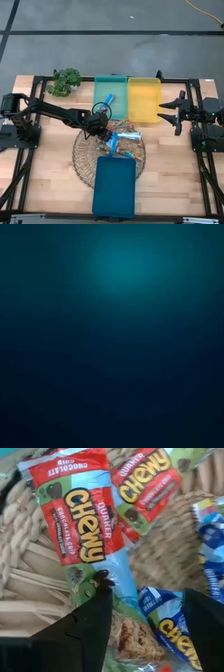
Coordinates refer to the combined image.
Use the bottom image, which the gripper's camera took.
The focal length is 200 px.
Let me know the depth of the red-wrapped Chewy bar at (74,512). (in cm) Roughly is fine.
9 centimeters

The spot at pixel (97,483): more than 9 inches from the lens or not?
no

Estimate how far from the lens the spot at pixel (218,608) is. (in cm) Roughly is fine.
8 centimeters

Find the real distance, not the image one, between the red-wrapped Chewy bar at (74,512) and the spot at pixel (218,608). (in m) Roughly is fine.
0.07 meters

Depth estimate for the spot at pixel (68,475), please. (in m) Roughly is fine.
0.09 meters

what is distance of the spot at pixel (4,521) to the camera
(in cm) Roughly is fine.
10 centimeters

